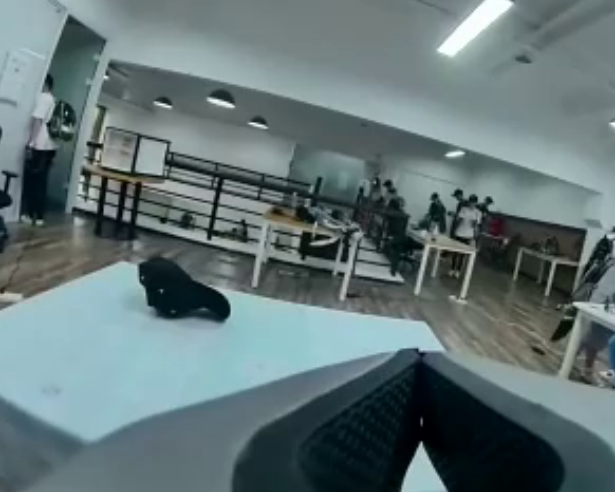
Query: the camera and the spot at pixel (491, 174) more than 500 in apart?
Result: no
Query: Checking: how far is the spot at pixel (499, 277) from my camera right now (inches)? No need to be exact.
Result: 211 in
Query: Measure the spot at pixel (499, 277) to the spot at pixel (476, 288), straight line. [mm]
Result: 1078 mm
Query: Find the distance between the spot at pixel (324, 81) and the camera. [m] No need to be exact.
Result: 3.96 m
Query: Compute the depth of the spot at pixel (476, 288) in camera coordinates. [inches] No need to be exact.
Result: 187 in
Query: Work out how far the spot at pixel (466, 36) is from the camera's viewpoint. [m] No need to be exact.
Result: 2.19 m
